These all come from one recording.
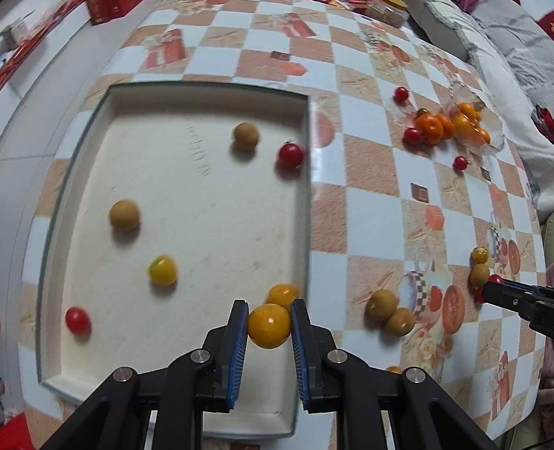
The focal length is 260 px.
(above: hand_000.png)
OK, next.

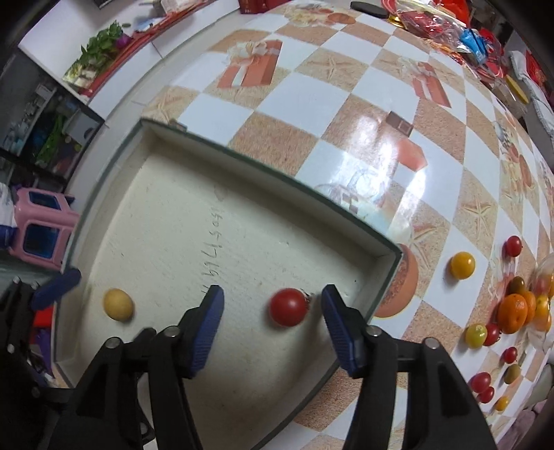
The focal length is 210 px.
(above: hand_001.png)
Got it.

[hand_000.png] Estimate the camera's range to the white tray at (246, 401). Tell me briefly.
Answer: Roughly 16.5 cm from the viewpoint.
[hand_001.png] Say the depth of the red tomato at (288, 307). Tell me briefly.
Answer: Close to 11.2 cm.
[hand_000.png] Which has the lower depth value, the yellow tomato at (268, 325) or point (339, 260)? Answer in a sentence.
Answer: Pretty sure it's the yellow tomato at (268, 325).
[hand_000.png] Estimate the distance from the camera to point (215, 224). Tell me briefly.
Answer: Roughly 20.3 cm.
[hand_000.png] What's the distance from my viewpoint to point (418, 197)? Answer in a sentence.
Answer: I'd estimate 25.1 cm.
